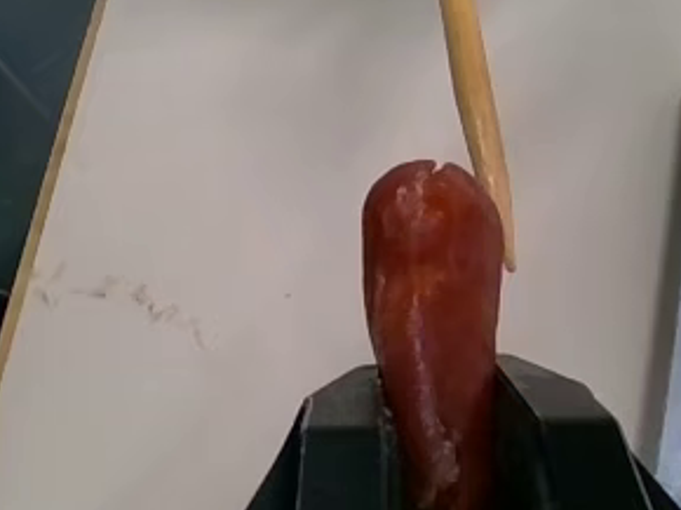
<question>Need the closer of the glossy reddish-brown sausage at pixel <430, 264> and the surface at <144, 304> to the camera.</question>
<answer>That's the glossy reddish-brown sausage at pixel <430, 264>.</answer>
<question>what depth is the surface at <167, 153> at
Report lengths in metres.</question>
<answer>It's about 0.260 metres away.</answer>
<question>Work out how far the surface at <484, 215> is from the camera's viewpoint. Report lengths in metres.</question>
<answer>0.089 metres.</answer>
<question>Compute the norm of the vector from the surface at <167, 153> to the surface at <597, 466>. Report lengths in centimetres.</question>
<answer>Straight line: 20.7 centimetres.</answer>
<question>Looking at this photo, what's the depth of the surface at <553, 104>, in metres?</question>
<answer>The surface at <553, 104> sits about 0.260 metres away.</answer>
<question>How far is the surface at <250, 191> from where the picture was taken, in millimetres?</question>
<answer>Close to 250 millimetres.</answer>
